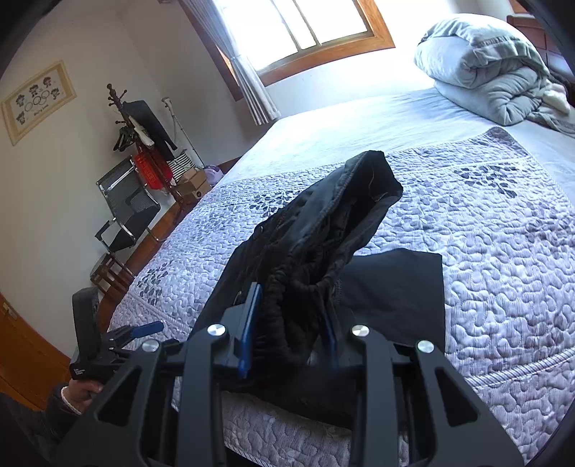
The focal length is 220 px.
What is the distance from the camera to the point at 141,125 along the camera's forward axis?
1.555 meters

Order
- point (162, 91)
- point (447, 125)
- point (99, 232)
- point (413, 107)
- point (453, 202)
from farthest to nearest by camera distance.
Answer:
point (162, 91) → point (99, 232) → point (413, 107) → point (447, 125) → point (453, 202)

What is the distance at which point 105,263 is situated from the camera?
1512mm

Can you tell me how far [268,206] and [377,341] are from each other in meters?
0.571

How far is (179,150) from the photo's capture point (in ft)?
7.161

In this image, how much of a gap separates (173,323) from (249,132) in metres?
2.259

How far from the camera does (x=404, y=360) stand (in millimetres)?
70

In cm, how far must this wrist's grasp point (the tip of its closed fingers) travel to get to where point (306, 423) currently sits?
20.3

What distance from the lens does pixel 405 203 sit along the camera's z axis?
40.7 centimetres

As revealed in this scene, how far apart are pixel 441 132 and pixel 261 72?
188.6 centimetres

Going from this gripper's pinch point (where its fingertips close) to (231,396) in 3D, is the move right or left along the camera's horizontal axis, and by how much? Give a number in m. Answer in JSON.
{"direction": "left", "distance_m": 0.084}

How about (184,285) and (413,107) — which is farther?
(413,107)

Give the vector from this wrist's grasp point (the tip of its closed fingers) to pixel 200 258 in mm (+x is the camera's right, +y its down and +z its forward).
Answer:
(-242, 23, 438)

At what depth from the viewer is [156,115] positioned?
6.534 ft

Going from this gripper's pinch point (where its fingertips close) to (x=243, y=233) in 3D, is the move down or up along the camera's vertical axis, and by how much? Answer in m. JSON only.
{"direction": "up", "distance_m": 0.043}

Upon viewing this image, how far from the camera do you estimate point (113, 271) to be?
166.7 cm

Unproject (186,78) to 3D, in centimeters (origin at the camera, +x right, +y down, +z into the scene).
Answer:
(-114.8, -177.7, 181.8)

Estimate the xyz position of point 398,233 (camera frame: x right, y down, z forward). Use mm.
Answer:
(191, -5, 355)

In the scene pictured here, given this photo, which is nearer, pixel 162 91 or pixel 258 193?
pixel 258 193

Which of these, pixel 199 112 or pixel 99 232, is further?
pixel 199 112

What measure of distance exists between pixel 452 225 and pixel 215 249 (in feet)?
1.791

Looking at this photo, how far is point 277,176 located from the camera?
79.8 centimetres

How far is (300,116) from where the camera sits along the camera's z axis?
1.374 m

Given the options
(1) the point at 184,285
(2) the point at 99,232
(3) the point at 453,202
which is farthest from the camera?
(2) the point at 99,232

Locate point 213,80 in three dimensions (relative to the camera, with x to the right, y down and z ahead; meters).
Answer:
(-0.804, -1.656, 1.829)

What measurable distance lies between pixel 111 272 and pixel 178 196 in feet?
3.604

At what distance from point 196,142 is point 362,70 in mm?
2076
